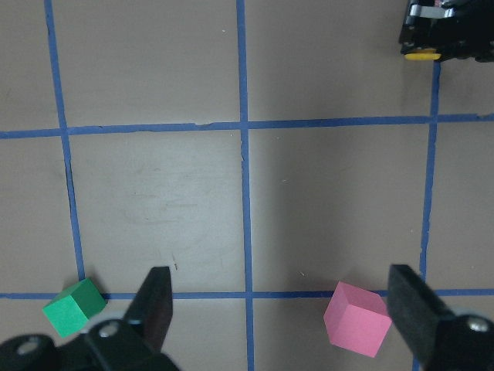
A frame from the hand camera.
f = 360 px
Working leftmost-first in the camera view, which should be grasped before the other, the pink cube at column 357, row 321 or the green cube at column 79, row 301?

the green cube

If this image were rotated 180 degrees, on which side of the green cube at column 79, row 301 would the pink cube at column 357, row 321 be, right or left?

left

